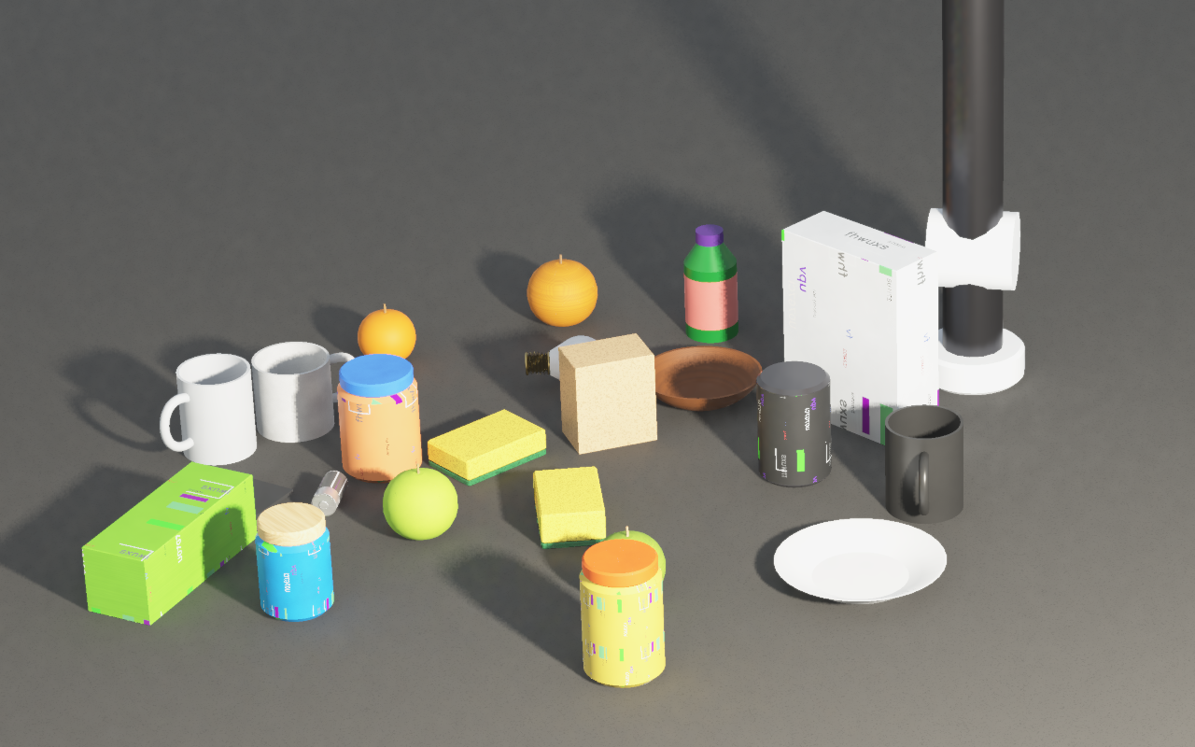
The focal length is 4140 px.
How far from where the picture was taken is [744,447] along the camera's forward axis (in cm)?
426.0

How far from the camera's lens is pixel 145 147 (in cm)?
504.1

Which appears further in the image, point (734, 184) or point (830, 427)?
point (734, 184)

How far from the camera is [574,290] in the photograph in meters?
4.50

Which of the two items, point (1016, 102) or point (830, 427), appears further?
point (1016, 102)

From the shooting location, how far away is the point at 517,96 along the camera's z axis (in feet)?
16.87

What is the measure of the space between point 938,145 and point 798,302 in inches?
29.00

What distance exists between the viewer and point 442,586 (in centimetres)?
401.9

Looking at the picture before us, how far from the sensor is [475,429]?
13.963 feet

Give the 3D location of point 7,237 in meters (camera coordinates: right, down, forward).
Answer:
(-0.685, -0.158, 4.812)

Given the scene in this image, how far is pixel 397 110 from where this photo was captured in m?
5.12

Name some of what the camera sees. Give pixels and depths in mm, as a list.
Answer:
- can (794, 424): 4141 mm

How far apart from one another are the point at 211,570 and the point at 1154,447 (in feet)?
3.18

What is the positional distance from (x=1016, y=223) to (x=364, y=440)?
71.7 cm

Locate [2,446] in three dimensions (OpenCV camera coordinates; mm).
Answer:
(-622, 77, 4327)

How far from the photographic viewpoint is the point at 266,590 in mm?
3960

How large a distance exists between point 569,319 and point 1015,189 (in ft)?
2.06

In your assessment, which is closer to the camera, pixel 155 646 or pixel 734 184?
pixel 155 646
